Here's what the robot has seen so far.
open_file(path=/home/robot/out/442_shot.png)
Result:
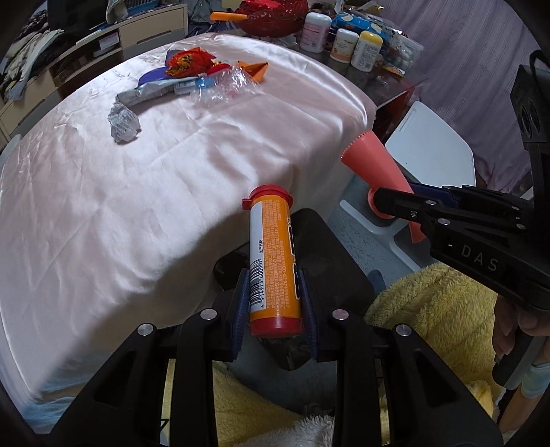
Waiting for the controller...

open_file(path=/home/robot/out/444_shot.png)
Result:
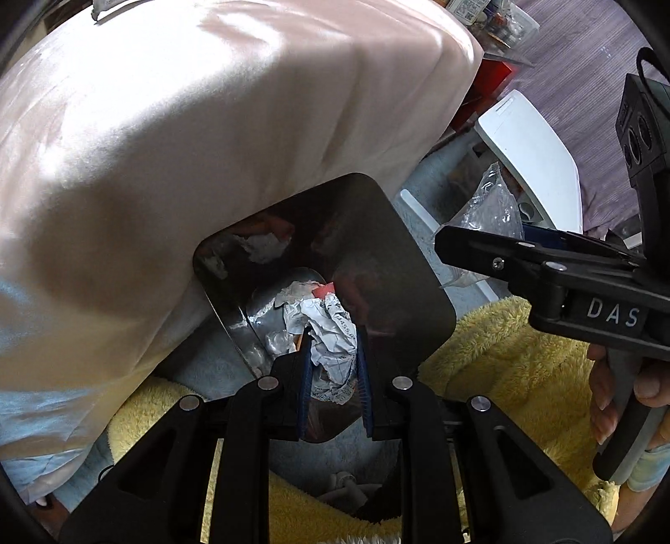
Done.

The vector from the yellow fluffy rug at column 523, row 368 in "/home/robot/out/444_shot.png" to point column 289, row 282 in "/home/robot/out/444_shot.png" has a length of 350 mm.
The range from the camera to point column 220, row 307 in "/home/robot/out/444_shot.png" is 183 mm.
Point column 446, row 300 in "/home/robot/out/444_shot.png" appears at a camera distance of 246 mm.
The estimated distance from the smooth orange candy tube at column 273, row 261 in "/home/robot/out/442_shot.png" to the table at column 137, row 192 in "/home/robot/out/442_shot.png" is 137 mm.
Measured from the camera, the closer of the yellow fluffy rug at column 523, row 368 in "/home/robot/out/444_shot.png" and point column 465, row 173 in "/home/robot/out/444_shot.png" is the yellow fluffy rug at column 523, row 368 in "/home/robot/out/444_shot.png".
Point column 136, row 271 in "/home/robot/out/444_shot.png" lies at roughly 107 mm from the camera.
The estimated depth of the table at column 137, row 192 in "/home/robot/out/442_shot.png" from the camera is 157 mm.
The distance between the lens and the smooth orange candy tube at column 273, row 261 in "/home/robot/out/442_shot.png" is 111 mm.
